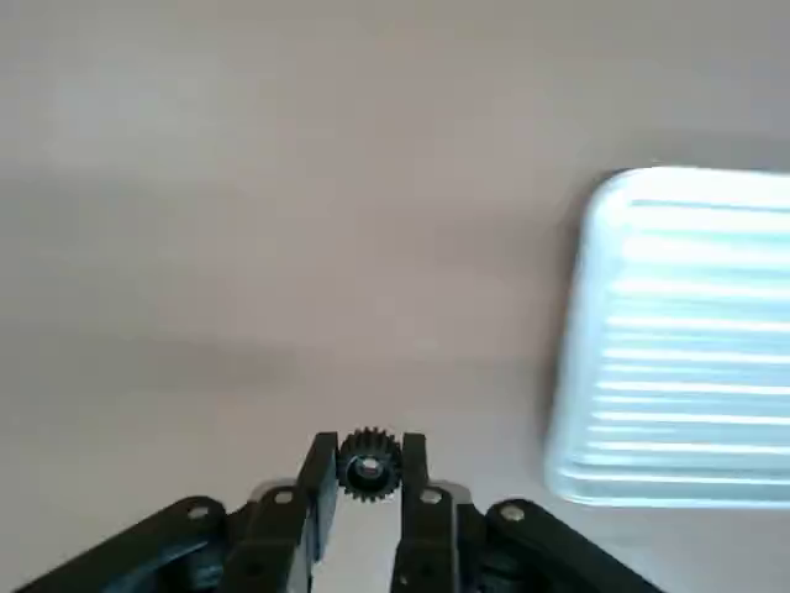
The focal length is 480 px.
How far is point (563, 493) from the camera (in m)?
0.292
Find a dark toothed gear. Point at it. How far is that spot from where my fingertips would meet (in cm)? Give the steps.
Where the fingertips would meet: at (371, 458), depth: about 15.6 cm
Dark toothed gear: at (368, 460), depth: about 14.9 cm
Forward = object depth - fingertip depth = 14.9 - 15.6 = -0.7 cm
Right of the fingertips: about -0.1 cm
Down from the fingertips: about -0.2 cm
Distance = sqrt(forward^2 + right^2 + down^2) = sqrt((-0.7)^2 + (-0.1)^2 + (-0.2)^2) = 0.7 cm
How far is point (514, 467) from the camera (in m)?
0.299
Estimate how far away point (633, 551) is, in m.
0.322
